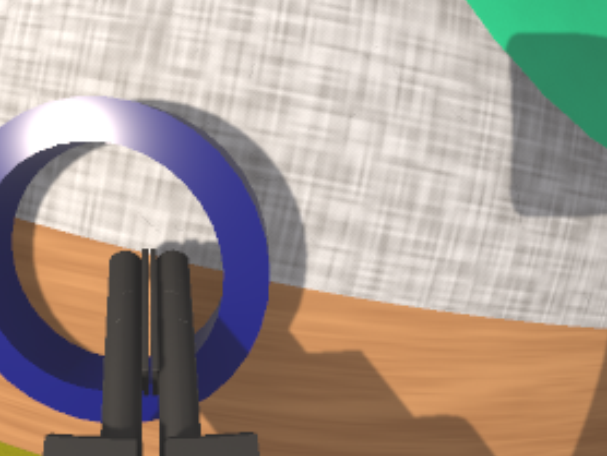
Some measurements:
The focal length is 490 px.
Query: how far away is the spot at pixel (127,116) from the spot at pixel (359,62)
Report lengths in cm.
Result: 7
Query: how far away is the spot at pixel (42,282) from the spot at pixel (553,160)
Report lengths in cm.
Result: 18
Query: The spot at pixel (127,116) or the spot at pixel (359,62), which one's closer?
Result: spot at pixel (127,116)
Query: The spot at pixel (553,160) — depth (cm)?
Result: 16
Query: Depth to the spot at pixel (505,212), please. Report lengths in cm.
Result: 16
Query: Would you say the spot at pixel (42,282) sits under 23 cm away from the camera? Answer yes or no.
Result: yes
